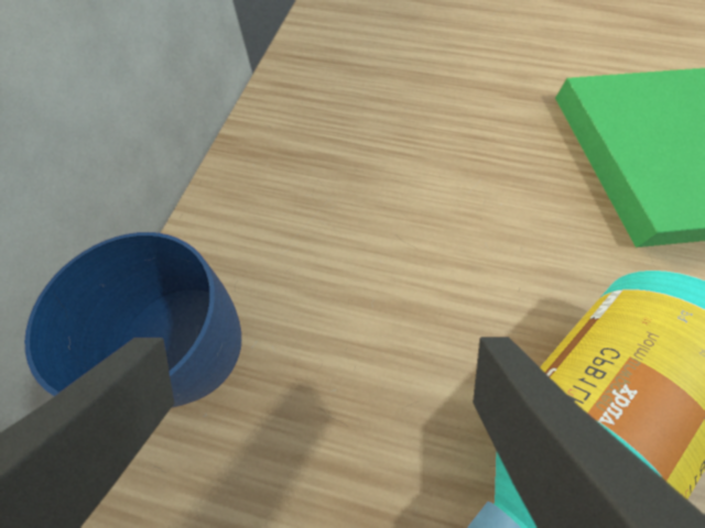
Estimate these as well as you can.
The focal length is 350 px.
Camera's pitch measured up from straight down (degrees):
27
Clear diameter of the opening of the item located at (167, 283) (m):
0.071
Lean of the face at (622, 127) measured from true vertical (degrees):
90
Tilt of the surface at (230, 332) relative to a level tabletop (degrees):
86
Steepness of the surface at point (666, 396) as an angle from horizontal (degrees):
3
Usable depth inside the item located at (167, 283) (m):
0.054
